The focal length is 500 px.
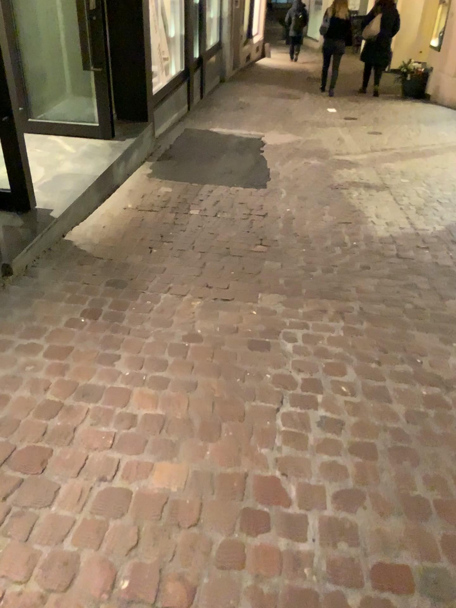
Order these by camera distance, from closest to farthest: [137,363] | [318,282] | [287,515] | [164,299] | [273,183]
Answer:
[287,515] → [137,363] → [164,299] → [318,282] → [273,183]

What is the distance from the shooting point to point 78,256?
107 inches

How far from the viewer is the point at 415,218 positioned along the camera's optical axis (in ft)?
11.8

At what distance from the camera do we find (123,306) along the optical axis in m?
2.30

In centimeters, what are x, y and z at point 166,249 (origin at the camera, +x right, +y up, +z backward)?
(-35, 28, -288)

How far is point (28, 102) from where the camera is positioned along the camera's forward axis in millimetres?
4320

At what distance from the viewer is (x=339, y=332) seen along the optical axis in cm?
225

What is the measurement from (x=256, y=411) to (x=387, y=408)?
1.59 feet

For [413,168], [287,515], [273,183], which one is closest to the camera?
[287,515]

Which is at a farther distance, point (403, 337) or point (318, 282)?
point (318, 282)

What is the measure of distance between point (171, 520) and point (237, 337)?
0.93 meters

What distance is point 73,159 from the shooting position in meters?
3.80

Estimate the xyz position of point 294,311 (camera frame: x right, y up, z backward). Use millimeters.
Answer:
(322, -65, -2385)

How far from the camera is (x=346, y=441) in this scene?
166cm

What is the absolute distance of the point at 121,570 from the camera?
1229 millimetres

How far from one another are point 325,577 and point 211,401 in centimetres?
70

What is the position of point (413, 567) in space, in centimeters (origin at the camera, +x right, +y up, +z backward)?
(48, -69, -128)

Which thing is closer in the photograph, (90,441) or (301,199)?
(90,441)

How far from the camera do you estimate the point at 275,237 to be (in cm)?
314

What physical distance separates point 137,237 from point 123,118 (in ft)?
7.38

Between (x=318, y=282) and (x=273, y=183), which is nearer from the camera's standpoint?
(x=318, y=282)

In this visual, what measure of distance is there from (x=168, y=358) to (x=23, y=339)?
0.59 m

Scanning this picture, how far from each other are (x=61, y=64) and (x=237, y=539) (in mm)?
4019
